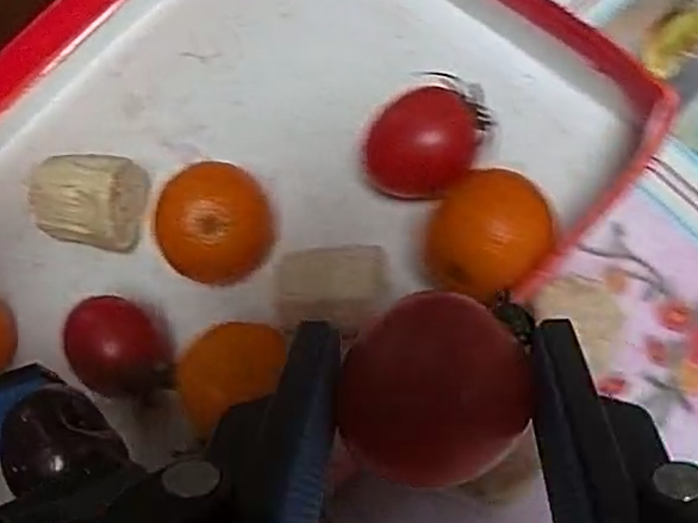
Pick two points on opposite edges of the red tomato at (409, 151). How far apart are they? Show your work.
Real size: about 3.7 cm
Endpoints: (371, 181), (478, 99)
Apparent size = sqrt((478 - 371)^2 + (181 - 99)^2) = 135 px
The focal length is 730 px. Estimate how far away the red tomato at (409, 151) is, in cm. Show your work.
Distance = focal length * real size / apparent size = 730 * 3.7 / 135 = 20.0 cm
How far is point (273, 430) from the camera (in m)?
0.090
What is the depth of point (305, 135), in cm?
23.2
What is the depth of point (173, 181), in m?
0.196
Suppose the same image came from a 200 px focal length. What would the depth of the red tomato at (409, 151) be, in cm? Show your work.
Distance = focal length * real size / apparent size = 200 * 3.7 / 135 = 5.5 cm
